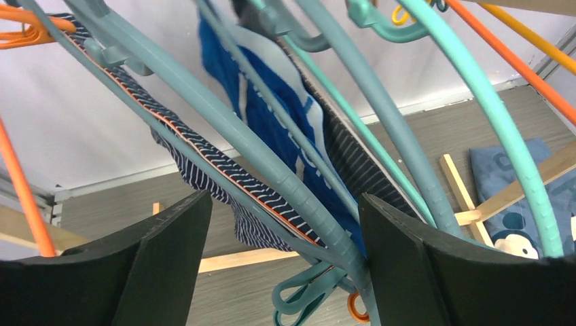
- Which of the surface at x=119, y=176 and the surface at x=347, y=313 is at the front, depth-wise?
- The surface at x=347, y=313
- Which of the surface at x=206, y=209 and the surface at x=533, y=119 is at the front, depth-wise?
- The surface at x=206, y=209
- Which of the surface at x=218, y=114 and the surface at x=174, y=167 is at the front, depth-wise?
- The surface at x=218, y=114
